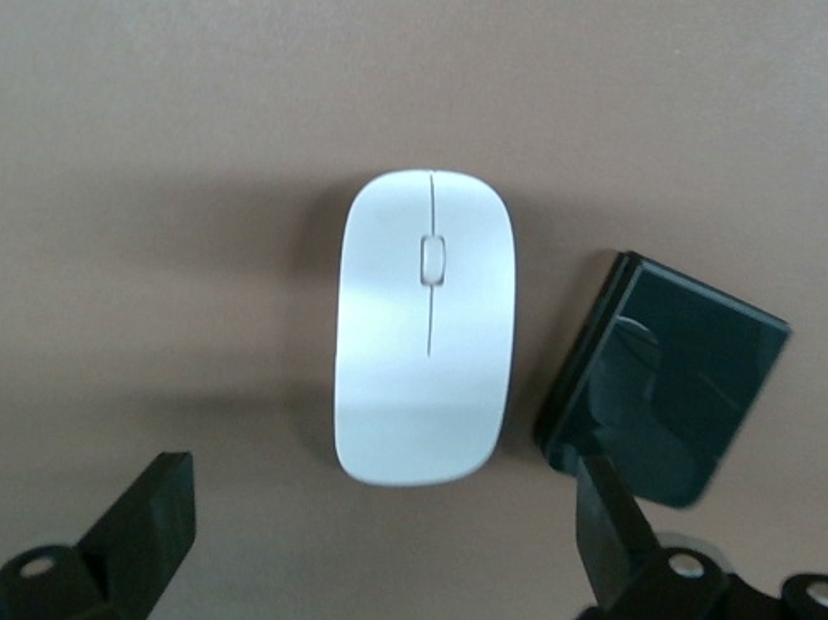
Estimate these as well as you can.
In reality, the white mouse is six centimetres wide.
In camera coordinates, the white mouse has a depth of twenty-one centimetres.
The estimated depth of the black phone from the camera is twenty-four centimetres.
Measured point to point, the white mouse at x=426, y=327 and the black phone at x=661, y=377 are ten centimetres apart.
